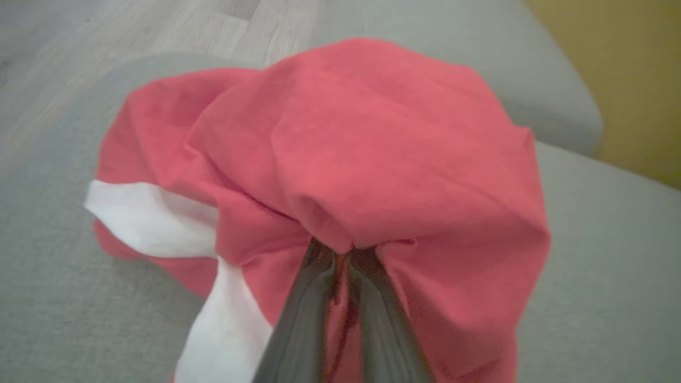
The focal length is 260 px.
Does the gap between the lens and pixel (278,47) exceed 2 metres?
No.

Looking at this photo, is pixel (118,363) or pixel (487,51) farther from where the picture was taken? Reply in plain English.
The farther one is pixel (487,51).

What's the distance from my viewpoint to pixel (557,283)? Reply in plain English.
Roughly 0.211 metres from the viewpoint.

